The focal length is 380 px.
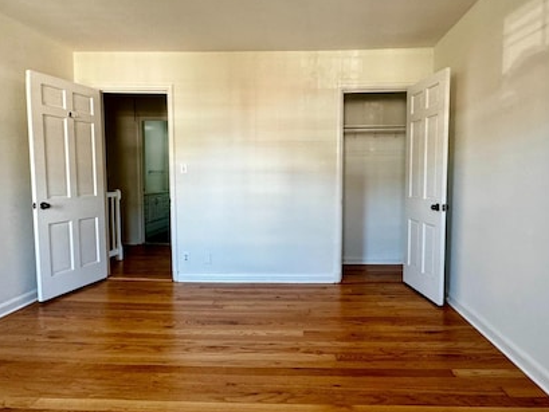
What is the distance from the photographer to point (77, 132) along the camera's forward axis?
387cm

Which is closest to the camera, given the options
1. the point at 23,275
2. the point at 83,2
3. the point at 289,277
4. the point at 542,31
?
the point at 542,31

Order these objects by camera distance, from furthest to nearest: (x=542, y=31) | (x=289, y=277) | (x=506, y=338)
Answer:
1. (x=289, y=277)
2. (x=506, y=338)
3. (x=542, y=31)

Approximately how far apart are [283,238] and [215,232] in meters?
0.75

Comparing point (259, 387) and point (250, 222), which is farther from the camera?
point (250, 222)

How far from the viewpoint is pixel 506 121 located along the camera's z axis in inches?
94.3

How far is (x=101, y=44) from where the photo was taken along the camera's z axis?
3907 millimetres

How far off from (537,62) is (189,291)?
11.2 ft

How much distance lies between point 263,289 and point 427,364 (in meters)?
1.95

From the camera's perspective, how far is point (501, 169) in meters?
2.47

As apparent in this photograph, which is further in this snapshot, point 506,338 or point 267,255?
point 267,255

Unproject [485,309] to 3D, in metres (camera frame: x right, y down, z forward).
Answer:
(1.54, 0.76, 2.70)

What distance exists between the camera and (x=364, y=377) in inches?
86.1

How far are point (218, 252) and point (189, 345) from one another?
1.61 m

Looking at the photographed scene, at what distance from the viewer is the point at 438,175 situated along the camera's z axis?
3238 mm

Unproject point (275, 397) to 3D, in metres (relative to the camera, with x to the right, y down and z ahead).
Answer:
(0.01, 1.01, 2.03)

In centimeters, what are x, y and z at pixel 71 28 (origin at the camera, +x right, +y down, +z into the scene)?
(-180, -158, 350)

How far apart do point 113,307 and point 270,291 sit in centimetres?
143

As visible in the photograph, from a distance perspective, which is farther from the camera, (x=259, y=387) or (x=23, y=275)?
(x=23, y=275)

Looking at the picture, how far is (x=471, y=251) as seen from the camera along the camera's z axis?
2943mm

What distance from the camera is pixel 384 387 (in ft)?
6.83

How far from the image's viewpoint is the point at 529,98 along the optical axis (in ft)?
6.97

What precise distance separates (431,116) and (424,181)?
0.60 metres
